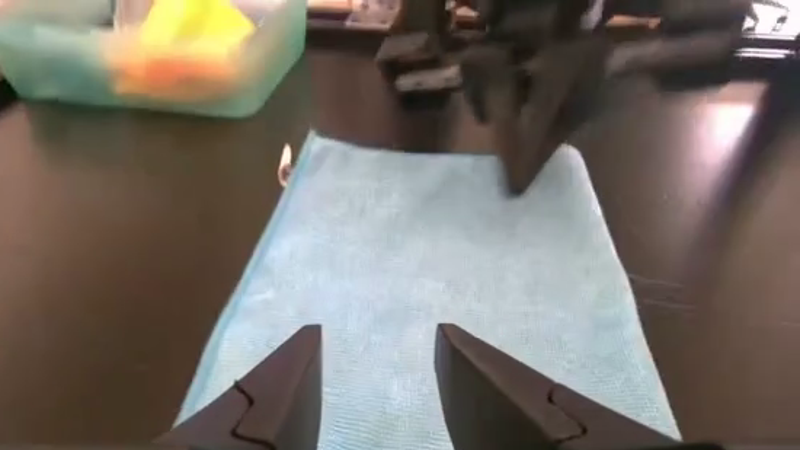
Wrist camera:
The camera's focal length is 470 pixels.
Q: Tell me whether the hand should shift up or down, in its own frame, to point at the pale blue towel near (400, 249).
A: For pointing at the pale blue towel near (400, 249), the required vertical shift in gripper coordinates is down.
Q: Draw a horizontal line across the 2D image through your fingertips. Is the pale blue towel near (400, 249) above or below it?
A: The pale blue towel near (400, 249) appears above the fingertips in the 2D image.
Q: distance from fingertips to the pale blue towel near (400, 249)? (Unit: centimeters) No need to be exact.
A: The straight-line distance between the gripper tips and the pale blue towel near (400, 249) is 17 cm.
